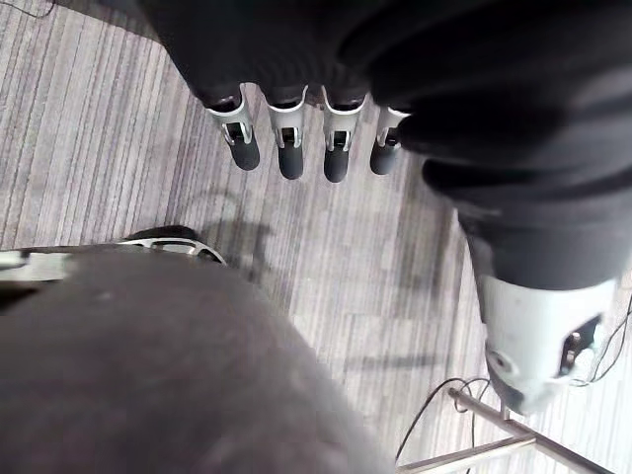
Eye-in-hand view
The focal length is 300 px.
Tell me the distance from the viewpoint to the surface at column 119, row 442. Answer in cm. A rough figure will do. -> 6 cm.
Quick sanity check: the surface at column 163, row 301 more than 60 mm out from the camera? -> Yes.
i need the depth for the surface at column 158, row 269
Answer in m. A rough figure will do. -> 0.12 m.
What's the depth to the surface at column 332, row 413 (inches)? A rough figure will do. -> 3 in.
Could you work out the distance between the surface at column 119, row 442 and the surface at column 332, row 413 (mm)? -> 51 mm.
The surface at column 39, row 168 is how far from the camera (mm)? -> 473 mm.
